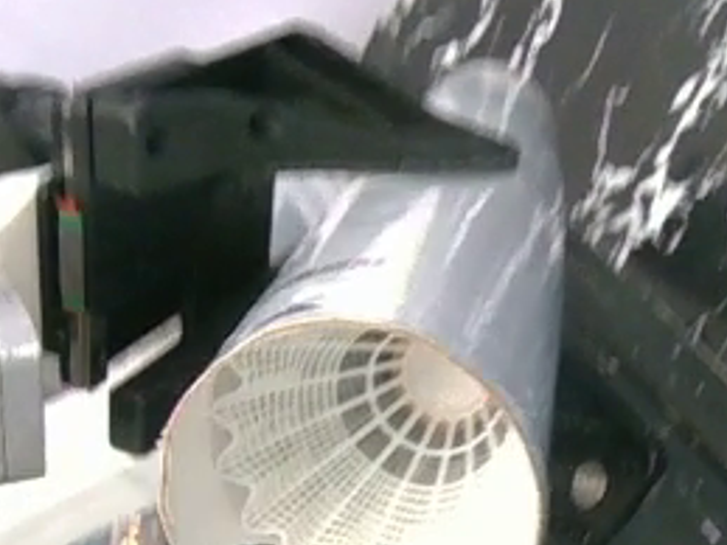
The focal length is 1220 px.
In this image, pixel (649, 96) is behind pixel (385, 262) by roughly 0.31 meters.
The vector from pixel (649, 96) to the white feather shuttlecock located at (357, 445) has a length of 0.37 meters.
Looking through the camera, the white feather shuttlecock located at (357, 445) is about 0.26 meters away.
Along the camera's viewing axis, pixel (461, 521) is 0.24 meters out.
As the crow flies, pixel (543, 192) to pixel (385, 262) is 0.11 meters.
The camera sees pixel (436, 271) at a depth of 0.28 meters.
